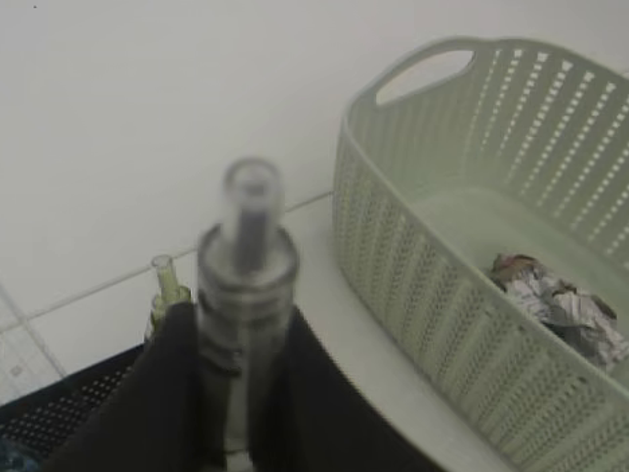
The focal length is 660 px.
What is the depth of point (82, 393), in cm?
17.8
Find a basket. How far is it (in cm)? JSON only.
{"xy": [436, 269], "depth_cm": 24.8}
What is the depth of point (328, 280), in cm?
34.0
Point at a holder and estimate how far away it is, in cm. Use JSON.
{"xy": [59, 410], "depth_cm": 17.5}
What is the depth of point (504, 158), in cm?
36.7
